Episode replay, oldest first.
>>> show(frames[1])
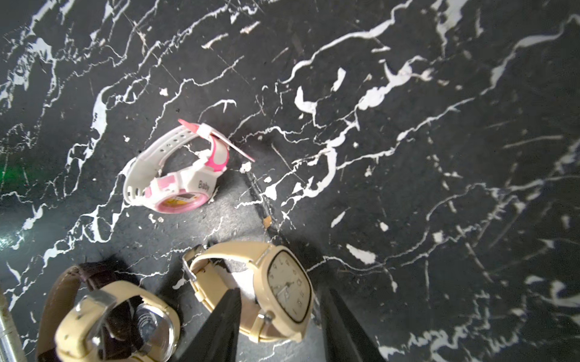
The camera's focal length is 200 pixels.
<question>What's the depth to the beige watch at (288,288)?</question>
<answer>about 96 mm</answer>
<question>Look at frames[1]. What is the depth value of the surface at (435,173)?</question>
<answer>about 99 mm</answer>
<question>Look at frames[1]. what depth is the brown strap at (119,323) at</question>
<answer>about 131 mm</answer>
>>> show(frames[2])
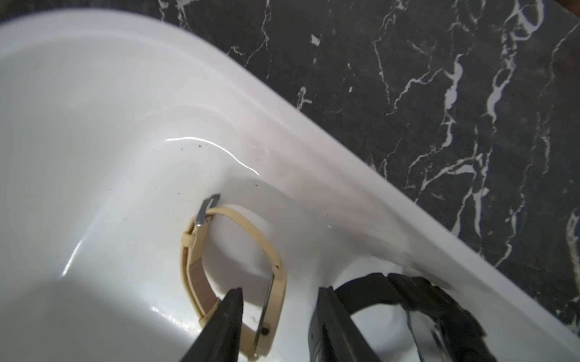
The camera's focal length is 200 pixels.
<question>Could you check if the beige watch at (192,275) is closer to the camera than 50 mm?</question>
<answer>no</answer>
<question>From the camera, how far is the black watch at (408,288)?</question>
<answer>about 105 mm</answer>
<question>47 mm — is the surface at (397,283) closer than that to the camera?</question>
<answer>no</answer>
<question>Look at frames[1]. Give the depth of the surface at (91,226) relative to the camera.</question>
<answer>about 153 mm</answer>
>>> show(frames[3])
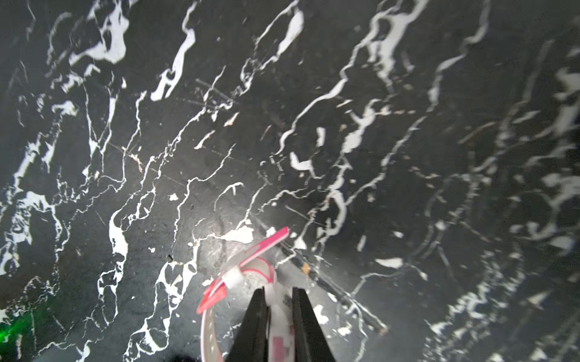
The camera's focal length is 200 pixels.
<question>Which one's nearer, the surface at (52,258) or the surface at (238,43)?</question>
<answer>the surface at (238,43)</answer>
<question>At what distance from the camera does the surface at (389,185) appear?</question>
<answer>about 127 mm</answer>
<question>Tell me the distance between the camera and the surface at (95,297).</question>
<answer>about 164 mm</answer>
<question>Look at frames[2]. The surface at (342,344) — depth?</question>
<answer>about 70 mm</answer>
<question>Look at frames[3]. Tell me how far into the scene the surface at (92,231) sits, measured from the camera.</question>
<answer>about 160 mm</answer>
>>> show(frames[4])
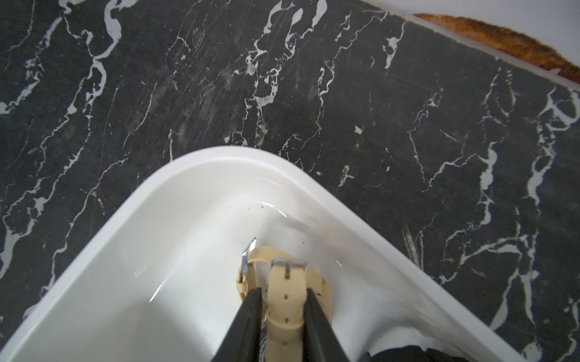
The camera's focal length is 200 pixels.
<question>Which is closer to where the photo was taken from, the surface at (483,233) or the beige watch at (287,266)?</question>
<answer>the beige watch at (287,266)</answer>
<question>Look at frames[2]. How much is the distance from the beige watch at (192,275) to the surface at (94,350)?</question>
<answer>about 74 mm</answer>
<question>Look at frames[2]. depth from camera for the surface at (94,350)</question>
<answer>about 110 mm</answer>
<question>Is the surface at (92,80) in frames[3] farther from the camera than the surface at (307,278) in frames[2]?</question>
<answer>yes</answer>
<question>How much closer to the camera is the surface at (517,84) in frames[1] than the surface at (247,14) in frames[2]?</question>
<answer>26 mm</answer>
